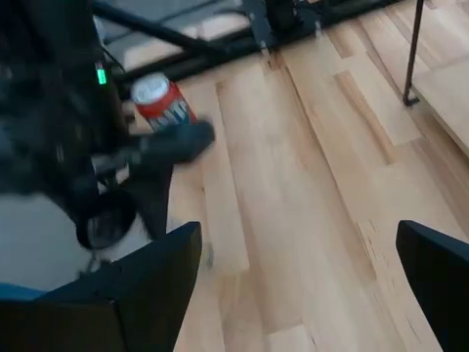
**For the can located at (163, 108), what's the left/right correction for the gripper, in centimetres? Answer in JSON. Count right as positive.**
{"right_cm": -16.2}

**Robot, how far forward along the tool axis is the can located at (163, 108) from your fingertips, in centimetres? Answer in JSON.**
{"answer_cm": 34.0}

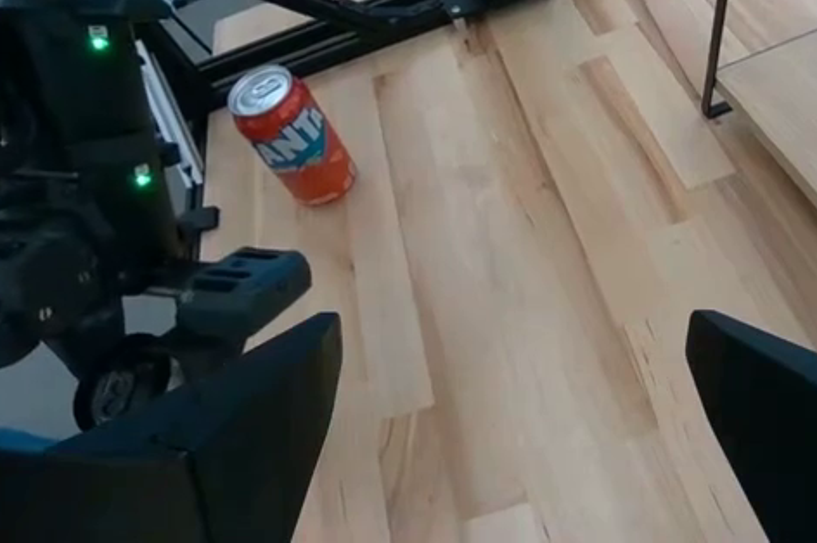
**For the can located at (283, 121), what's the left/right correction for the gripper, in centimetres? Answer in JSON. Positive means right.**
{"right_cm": -15.7}

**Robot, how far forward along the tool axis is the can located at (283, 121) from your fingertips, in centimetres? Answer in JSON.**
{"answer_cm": 34.4}

